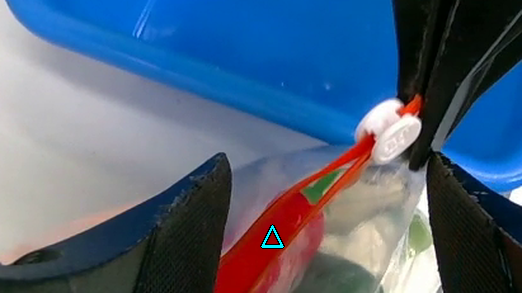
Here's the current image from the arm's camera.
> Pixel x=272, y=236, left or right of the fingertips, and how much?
Left: 1.7 cm
